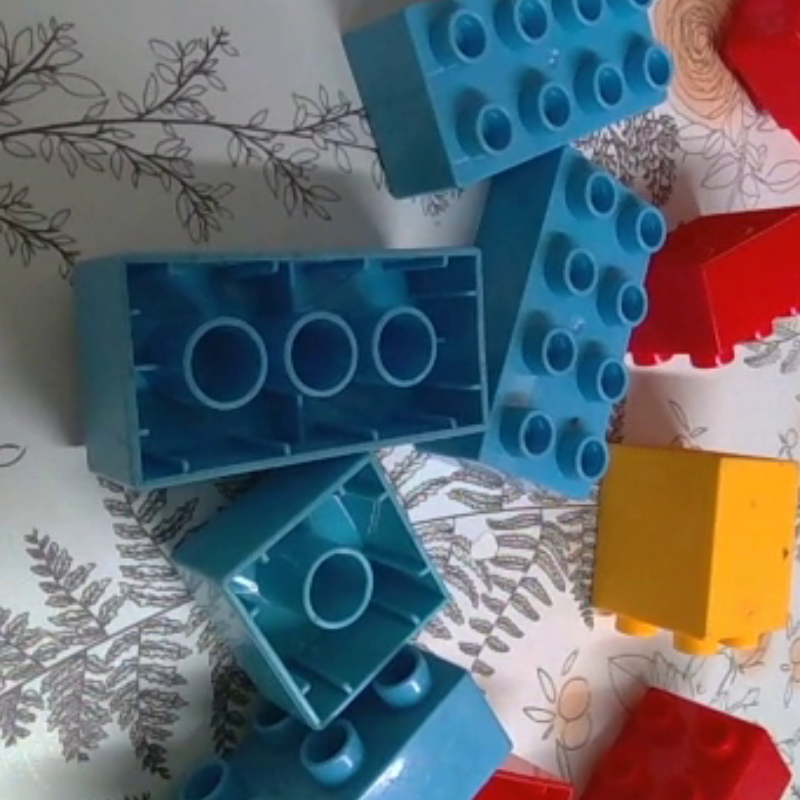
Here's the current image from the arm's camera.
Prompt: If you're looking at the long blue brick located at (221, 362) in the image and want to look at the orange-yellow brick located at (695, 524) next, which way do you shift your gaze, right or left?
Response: right

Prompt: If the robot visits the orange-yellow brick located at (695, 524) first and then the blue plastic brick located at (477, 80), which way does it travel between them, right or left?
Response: left

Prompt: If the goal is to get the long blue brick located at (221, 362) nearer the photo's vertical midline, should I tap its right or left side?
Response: left

